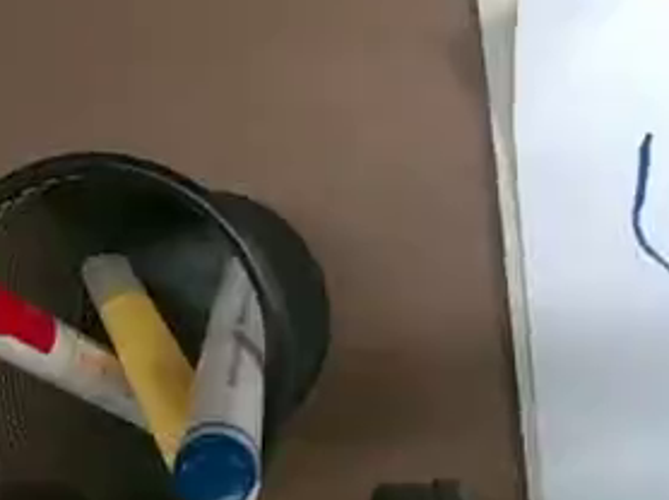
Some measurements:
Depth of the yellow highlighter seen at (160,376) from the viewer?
22.4 cm
